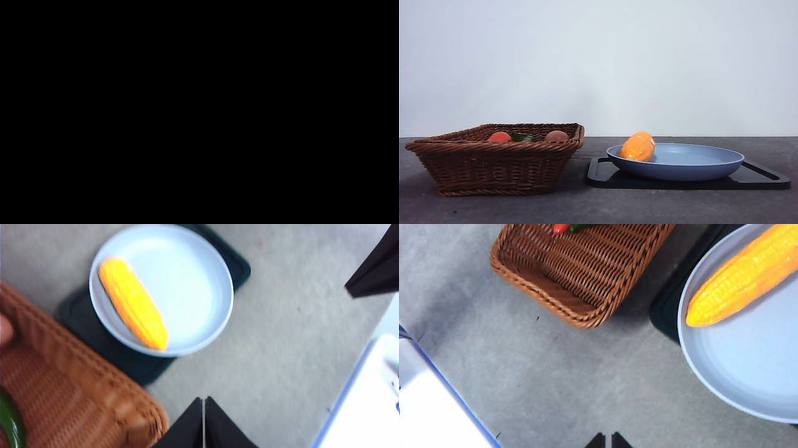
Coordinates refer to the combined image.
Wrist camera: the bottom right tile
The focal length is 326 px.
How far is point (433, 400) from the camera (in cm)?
46.3
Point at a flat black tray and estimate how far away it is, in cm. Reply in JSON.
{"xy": [667, 300], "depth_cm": 36.1}
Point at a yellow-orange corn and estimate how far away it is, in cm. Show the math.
Pixel: (755, 267)
Edge pixels: (737, 254), (767, 292)
Size in the image = sqrt((767 - 737)^2 + (292 - 254)^2) = 48 px
Physical size: about 4.4 cm
Distance = focal length * physical size / size in the image = 326 * 4.4 / 48 = 29.9 cm
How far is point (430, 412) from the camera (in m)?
0.459
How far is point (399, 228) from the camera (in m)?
0.598
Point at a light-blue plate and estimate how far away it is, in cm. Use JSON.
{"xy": [776, 366], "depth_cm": 30.3}
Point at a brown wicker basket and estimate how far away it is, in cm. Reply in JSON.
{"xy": [587, 263], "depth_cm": 40.6}
